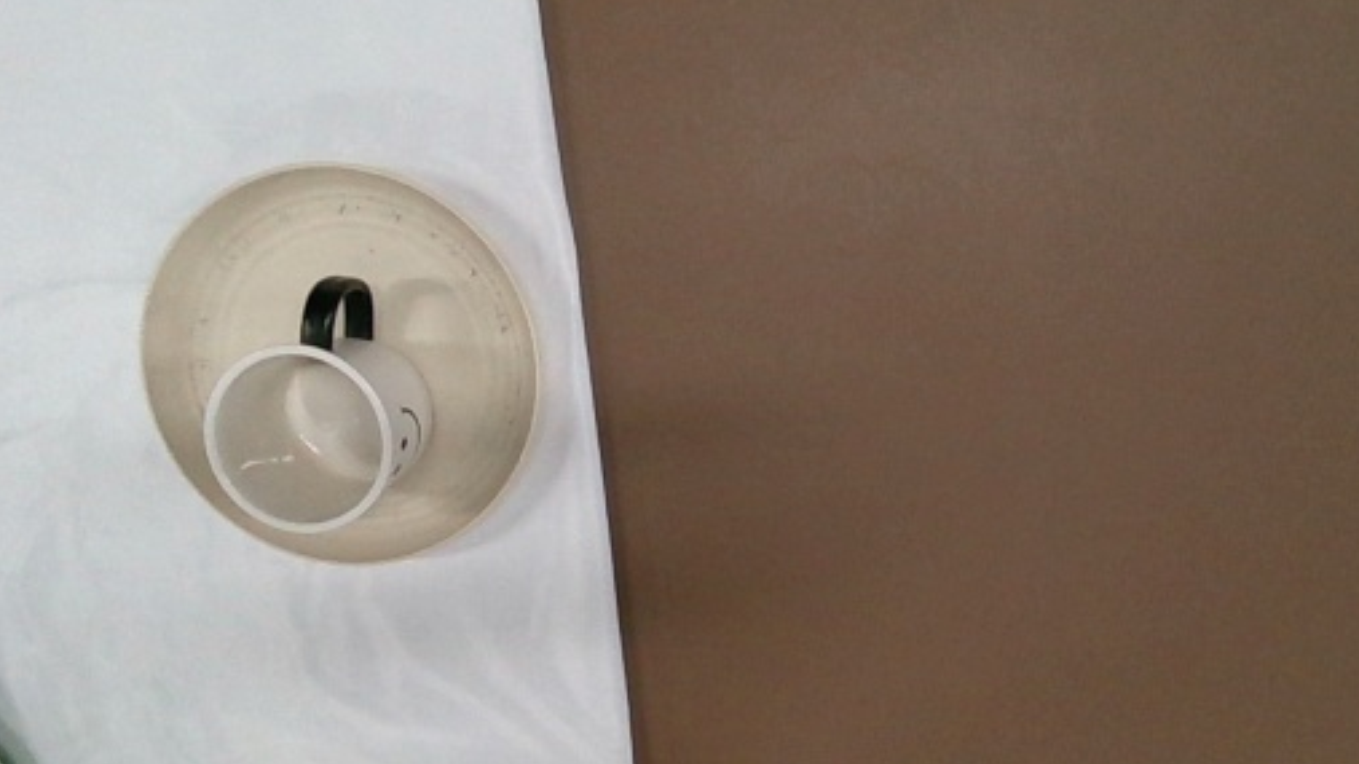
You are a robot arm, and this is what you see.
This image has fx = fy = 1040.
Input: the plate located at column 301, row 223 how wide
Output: 22.2 centimetres
